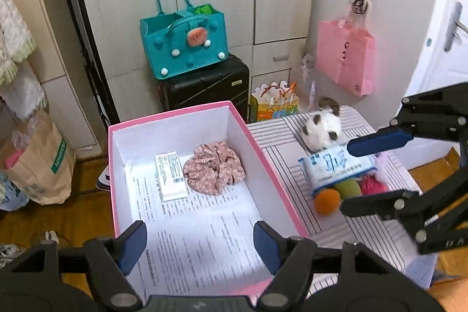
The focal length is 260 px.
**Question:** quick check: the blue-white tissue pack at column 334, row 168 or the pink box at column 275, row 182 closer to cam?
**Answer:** The pink box

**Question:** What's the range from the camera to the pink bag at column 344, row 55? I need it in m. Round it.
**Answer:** Approx. 0.89 m

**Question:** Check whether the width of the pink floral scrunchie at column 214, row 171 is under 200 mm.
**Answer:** Yes

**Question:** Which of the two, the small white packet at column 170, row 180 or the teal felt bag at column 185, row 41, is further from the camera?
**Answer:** The teal felt bag

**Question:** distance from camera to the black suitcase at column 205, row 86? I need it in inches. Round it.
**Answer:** Approx. 36 in

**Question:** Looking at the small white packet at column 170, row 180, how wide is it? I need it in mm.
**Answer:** Approx. 41 mm

